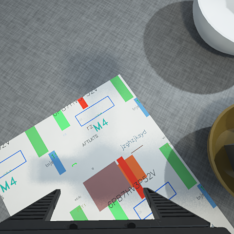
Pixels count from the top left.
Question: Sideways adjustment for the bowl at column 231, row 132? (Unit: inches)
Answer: Right 6.7 inches

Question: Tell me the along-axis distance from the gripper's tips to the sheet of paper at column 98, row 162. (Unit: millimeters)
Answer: Roughly 59 millimeters

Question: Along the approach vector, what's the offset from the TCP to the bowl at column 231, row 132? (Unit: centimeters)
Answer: Roughly 7.0 centimeters

